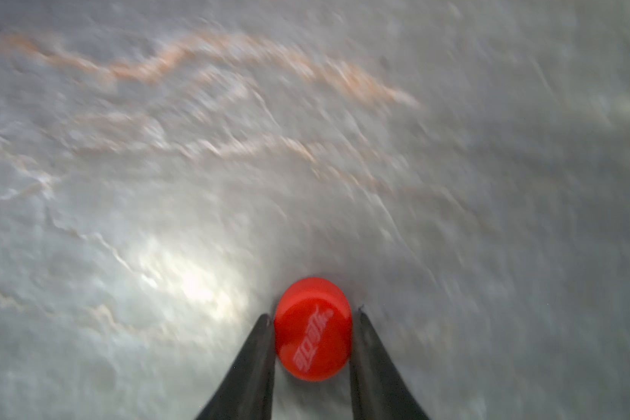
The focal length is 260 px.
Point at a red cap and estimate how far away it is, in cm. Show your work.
Location: (313, 319)
Endpoints: (275, 329), (351, 329)
Size in pixels = 351 - 275 = 76 px
Actual size: about 2.7 cm
Distance from the camera = focal length * actual size / size in pixels = 260 * 2.7 / 76 = 9.2 cm
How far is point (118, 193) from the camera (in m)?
0.102
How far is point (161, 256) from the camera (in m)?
0.101
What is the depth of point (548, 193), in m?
0.098
